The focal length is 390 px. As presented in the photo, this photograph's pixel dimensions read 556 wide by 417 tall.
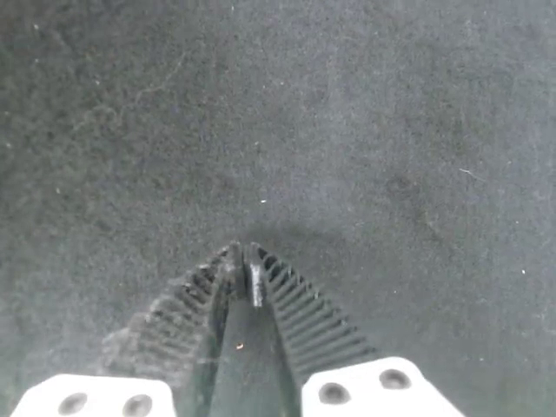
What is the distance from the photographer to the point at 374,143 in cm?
15.6

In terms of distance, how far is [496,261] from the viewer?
164 millimetres

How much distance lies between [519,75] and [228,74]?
123 mm

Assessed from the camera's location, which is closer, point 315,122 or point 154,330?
point 154,330

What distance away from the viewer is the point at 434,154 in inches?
6.31

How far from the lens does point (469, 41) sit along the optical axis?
16.3cm

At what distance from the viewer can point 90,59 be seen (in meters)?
0.136

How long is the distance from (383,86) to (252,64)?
53 mm

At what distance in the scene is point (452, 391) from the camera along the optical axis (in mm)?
161

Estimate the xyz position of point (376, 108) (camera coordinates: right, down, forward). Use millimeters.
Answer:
(41, -37, 156)

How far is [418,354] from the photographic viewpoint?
159 mm

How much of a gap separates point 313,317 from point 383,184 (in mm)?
76

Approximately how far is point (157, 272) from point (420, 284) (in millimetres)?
102

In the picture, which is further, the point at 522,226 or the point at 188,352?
the point at 522,226

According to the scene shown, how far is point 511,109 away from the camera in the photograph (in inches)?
6.59

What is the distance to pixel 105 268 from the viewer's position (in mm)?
137

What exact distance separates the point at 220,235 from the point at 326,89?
6.9cm

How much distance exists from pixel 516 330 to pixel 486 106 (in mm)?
95

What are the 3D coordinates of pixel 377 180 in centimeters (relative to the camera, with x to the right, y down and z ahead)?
(4.1, -0.8, 15.6)

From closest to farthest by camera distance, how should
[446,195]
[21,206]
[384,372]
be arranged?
1. [384,372]
2. [21,206]
3. [446,195]

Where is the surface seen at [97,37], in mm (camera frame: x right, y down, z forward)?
(-60, -56, 136)

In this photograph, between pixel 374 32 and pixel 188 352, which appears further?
pixel 374 32

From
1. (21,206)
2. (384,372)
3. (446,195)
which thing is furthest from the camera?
(446,195)
